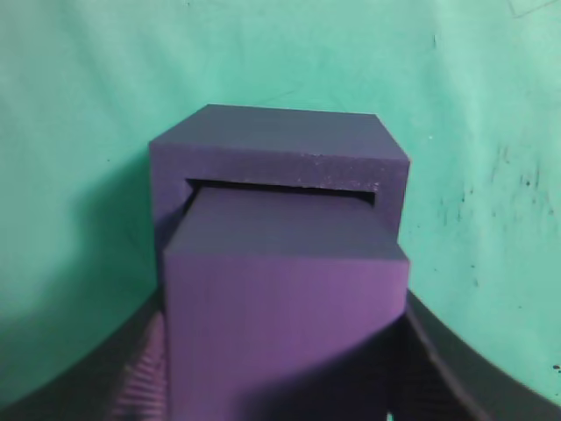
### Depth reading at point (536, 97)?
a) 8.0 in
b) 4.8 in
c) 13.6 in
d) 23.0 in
a

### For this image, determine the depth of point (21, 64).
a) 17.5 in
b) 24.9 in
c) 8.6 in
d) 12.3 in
c

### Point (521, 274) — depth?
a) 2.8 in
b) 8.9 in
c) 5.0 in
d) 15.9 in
b

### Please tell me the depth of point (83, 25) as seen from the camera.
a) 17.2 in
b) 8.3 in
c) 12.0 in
b

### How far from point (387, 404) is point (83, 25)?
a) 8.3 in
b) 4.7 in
a

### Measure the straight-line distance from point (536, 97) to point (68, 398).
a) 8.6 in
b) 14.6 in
a

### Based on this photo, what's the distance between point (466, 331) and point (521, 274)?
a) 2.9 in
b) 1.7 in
b

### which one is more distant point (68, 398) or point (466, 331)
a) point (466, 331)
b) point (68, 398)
a

